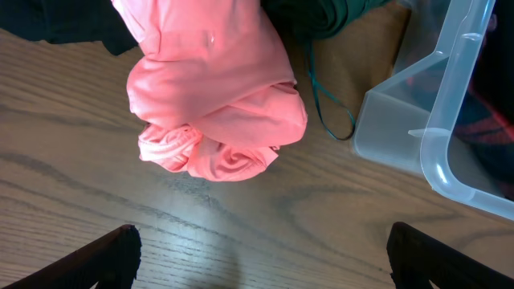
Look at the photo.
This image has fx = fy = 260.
How far do the arm's fingertips sit from the rolled pink cloth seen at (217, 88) (cm)? 14.2
